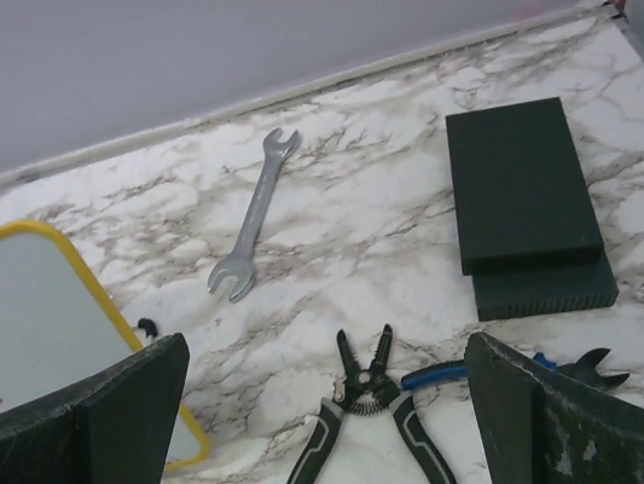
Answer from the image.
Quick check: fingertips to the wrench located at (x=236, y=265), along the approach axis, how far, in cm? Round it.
23 cm.

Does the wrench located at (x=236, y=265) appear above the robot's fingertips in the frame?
Yes.

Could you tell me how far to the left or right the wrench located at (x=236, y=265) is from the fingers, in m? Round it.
0.10 m left.

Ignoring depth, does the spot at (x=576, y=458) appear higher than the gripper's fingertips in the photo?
No.

